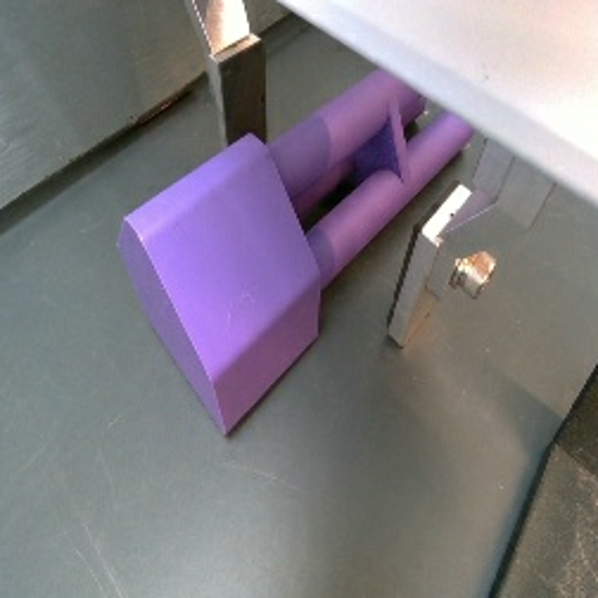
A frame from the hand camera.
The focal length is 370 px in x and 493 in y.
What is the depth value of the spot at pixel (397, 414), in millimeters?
118

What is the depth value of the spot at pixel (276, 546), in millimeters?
101

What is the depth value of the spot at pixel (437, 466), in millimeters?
110

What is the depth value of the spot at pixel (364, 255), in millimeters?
151

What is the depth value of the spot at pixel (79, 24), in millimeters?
176

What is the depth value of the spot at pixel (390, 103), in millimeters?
136

